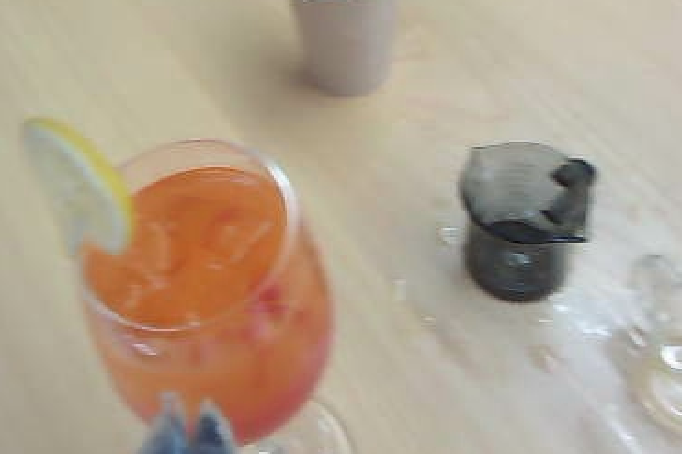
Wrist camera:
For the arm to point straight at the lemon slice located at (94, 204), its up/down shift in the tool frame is 6.8 centimeters down.
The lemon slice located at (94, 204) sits 15.0 centimeters from the gripper's fingertips.
